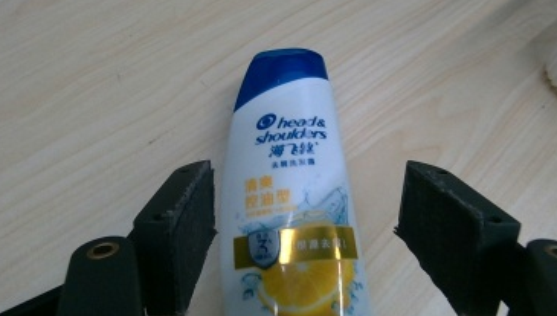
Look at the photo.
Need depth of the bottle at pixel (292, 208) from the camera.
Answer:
Close to 13.6 centimeters.
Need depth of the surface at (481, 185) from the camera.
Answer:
Close to 18.5 centimeters.
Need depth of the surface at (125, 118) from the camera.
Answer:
Close to 19.3 centimeters.
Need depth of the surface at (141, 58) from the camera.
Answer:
Close to 21.3 centimeters.
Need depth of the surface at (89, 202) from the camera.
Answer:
Close to 17.0 centimeters.
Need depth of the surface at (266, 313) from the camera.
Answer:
Close to 12.1 centimeters.
